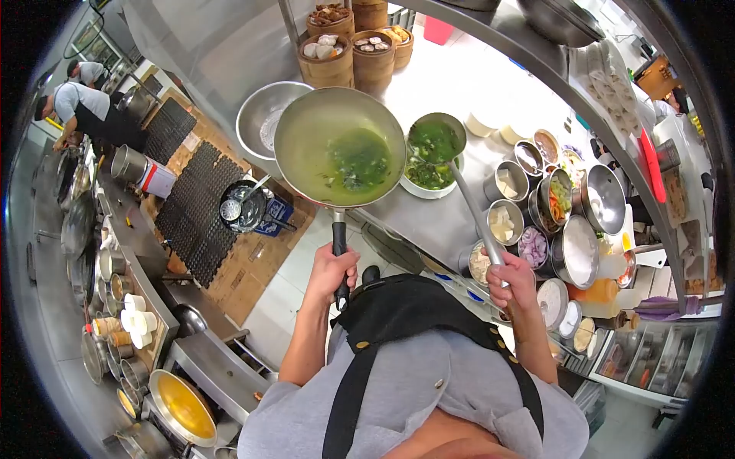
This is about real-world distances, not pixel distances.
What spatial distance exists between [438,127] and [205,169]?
1.74 meters

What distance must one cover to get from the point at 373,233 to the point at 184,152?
1824 millimetres

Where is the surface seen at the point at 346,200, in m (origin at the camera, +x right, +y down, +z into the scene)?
(-0.047, -0.049, 0.508)

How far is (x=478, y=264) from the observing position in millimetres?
547

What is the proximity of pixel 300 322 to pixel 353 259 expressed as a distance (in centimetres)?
14.4

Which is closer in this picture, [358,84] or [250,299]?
[358,84]

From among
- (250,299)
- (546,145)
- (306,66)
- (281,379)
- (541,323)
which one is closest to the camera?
(541,323)

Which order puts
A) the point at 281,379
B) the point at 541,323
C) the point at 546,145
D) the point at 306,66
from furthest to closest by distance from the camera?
the point at 546,145
the point at 306,66
the point at 281,379
the point at 541,323

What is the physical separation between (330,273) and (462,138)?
401 mm

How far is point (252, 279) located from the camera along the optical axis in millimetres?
1379

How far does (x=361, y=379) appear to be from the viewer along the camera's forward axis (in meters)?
0.20

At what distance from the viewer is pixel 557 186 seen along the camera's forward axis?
20.06 inches

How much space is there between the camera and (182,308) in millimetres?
977

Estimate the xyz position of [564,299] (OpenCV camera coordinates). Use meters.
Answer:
(0.593, 0.232, 0.507)

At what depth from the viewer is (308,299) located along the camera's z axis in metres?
0.36

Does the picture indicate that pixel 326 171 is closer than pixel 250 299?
Yes

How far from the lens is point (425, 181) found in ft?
1.96

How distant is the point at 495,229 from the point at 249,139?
0.73 m

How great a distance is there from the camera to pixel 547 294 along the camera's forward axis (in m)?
0.54

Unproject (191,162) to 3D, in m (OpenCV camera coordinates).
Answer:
(-1.453, -0.502, 1.497)

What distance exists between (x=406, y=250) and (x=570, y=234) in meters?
0.69

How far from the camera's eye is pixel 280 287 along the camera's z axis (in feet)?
4.43
